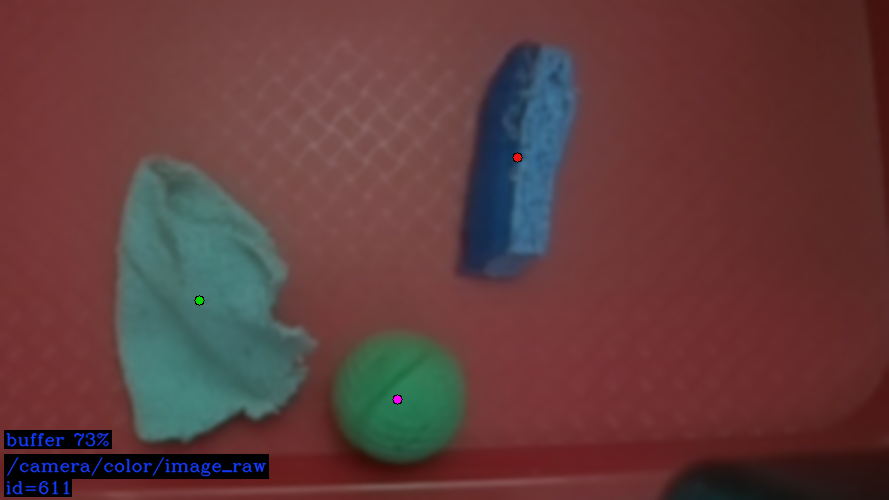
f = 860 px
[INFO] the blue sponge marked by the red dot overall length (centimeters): 7
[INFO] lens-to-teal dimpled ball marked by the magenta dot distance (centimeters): 25
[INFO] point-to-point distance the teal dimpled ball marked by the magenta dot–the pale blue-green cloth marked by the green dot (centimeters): 6
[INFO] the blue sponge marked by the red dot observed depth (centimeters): 26
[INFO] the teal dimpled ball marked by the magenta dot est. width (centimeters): 4
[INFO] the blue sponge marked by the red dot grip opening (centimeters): 3
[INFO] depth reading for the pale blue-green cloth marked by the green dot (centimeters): 24
